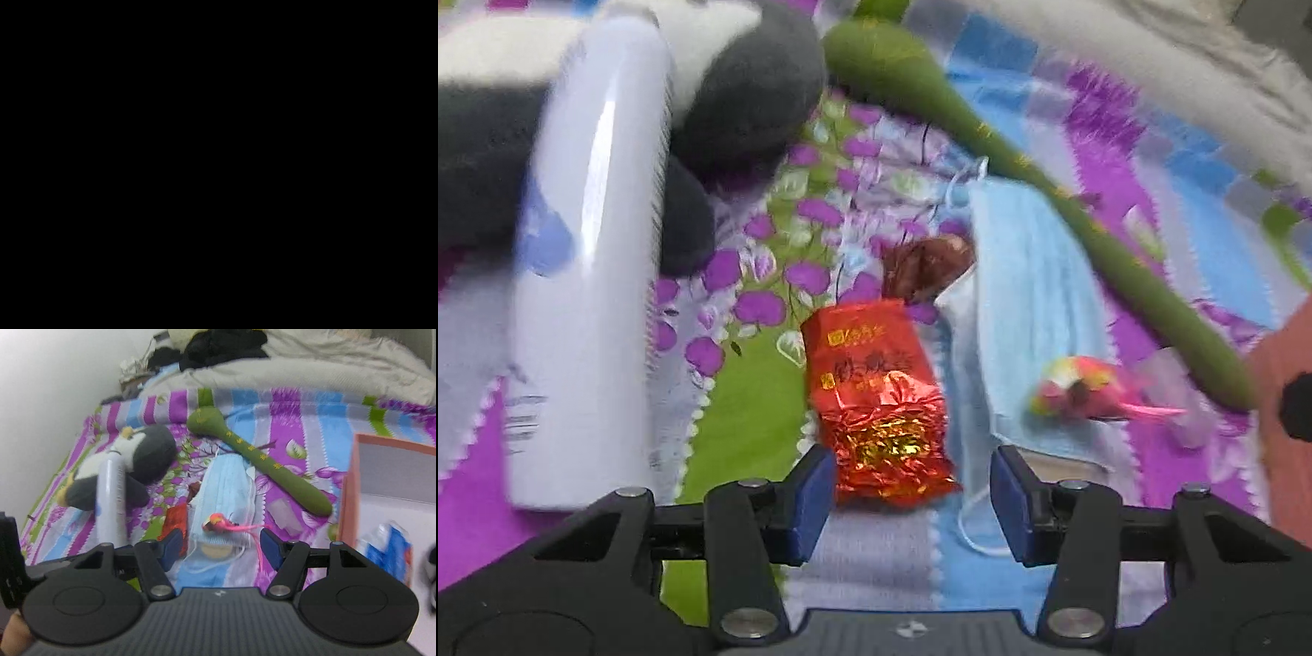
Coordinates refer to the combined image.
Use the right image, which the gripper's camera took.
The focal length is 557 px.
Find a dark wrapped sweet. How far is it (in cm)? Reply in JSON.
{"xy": [927, 266], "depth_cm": 28.6}
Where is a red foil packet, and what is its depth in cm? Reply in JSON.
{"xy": [879, 413], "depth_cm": 22.9}
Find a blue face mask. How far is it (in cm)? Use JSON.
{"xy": [1034, 309], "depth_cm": 27.6}
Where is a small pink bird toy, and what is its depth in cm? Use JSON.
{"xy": [1086, 391], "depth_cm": 23.0}
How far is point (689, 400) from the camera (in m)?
0.227
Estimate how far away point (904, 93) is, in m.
0.406
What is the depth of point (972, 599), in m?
0.199
